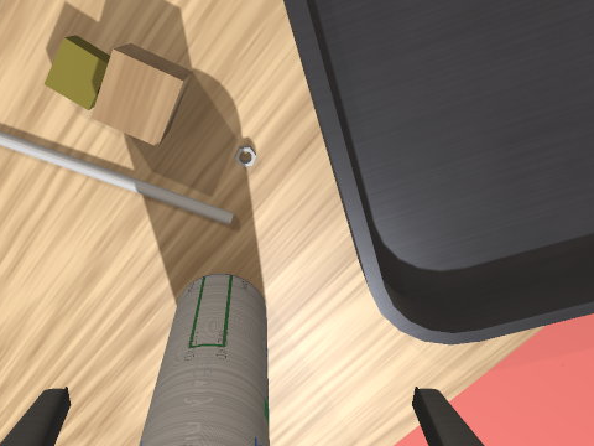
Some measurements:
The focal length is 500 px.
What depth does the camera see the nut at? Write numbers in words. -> twenty-six centimetres
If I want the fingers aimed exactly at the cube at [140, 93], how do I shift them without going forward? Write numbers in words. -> left: four centimetres; up: six centimetres
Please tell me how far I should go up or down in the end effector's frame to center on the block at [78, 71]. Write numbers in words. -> up: six centimetres
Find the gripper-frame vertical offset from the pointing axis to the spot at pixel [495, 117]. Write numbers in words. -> up: four centimetres
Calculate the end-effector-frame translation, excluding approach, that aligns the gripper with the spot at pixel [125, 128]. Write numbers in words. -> left: five centimetres; up: four centimetres
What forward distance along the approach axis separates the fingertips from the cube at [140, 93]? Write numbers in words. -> twelve centimetres
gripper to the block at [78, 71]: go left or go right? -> left
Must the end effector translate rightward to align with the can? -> no
